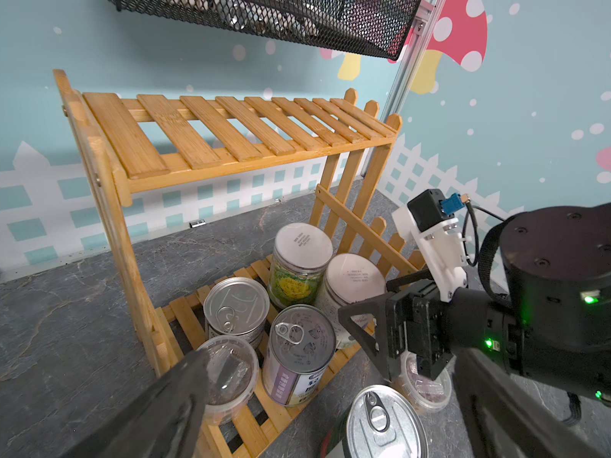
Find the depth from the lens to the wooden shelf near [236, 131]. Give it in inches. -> 8.0 inches
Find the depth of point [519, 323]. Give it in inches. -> 6.9 inches
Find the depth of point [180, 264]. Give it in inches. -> 17.6 inches
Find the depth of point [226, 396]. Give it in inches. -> 9.9 inches
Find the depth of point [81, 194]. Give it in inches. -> 16.0 inches
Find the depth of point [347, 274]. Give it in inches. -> 13.4 inches
